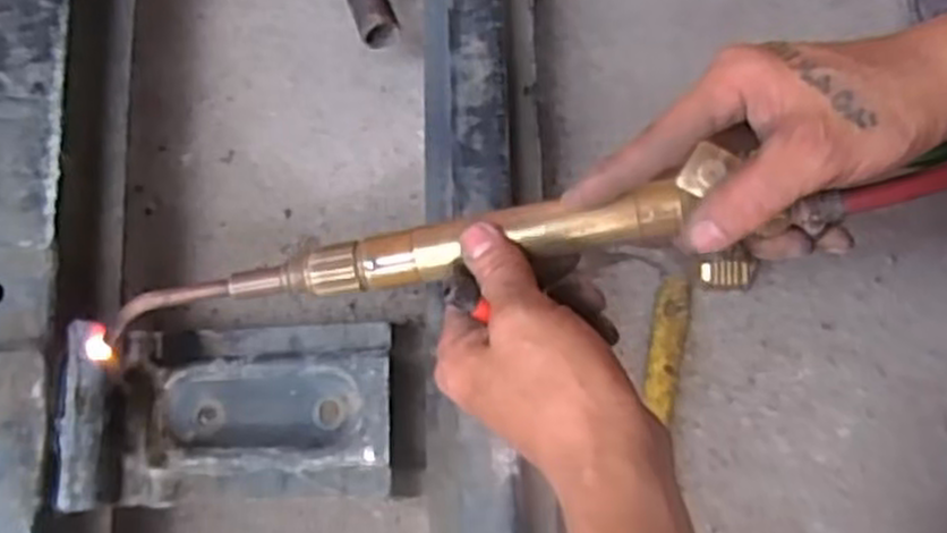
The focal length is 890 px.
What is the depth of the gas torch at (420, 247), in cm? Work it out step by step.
Endpoints: (98, 340), (729, 173)
Physical size ~ 30.1 cm
Size in the image = sqrt((729 - 98)**2 + (340 - 173)**2) = 653 px
Depth = focal length * physical size / size in the image = 890 * 30.1 / 653 = 41.0 cm
